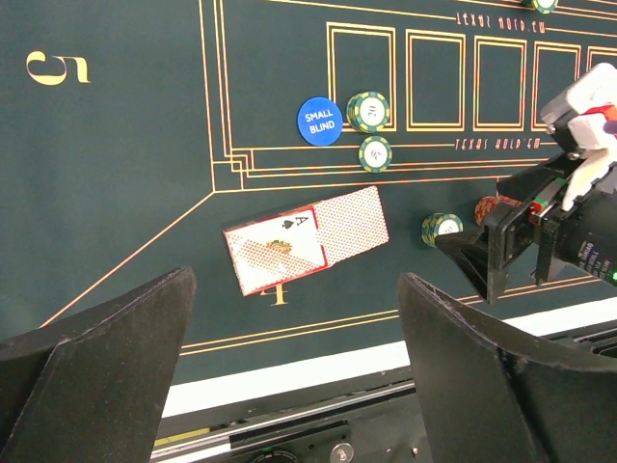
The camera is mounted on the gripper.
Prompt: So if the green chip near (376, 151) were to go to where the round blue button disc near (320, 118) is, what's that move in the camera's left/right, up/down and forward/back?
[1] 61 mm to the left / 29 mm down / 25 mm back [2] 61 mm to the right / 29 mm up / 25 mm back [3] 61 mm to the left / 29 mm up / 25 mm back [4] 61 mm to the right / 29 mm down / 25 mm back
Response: 3

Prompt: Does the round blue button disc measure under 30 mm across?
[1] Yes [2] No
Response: 2

